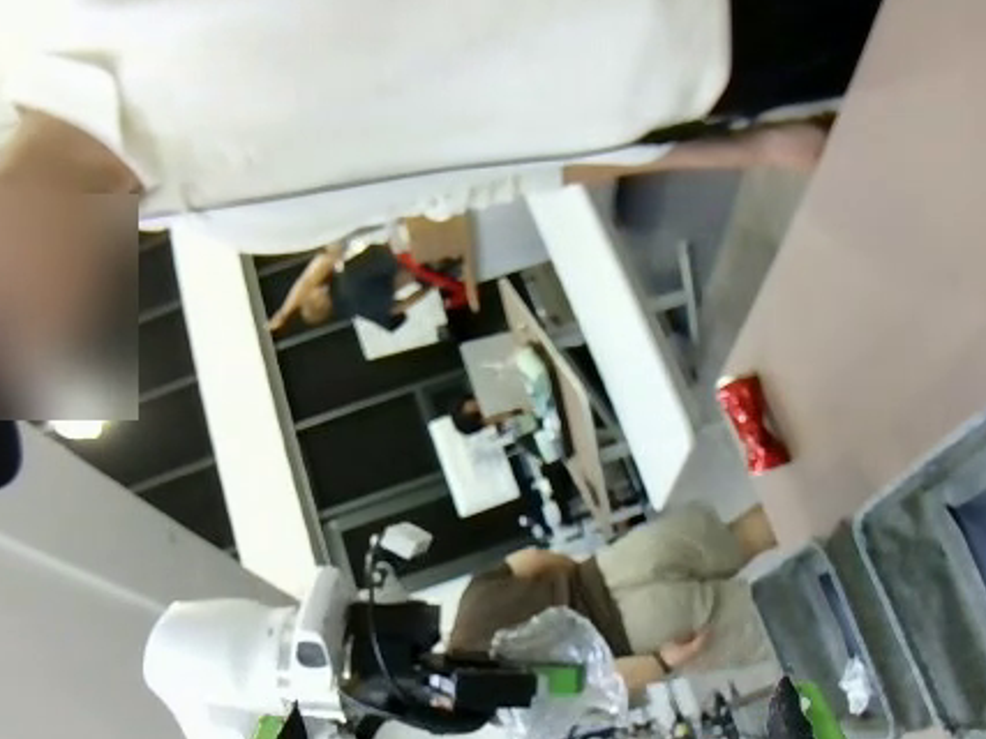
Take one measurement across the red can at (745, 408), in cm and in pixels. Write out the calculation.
True size ≈ 11.7 cm
Edges: (733, 377), (769, 467)
Apparent size = √((769 - 733)² + (467 - 377)²) = 97 px
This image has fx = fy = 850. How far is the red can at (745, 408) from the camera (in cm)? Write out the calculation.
Depth = focal length × true size / apparent size = 850 × 11.7 / 97 = 102.5 cm
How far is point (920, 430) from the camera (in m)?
0.68
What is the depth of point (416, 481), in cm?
558.3
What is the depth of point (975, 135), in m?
0.47
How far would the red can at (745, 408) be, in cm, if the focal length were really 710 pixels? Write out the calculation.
Depth = focal length × true size / apparent size = 710 × 11.7 / 97 = 85.6 cm
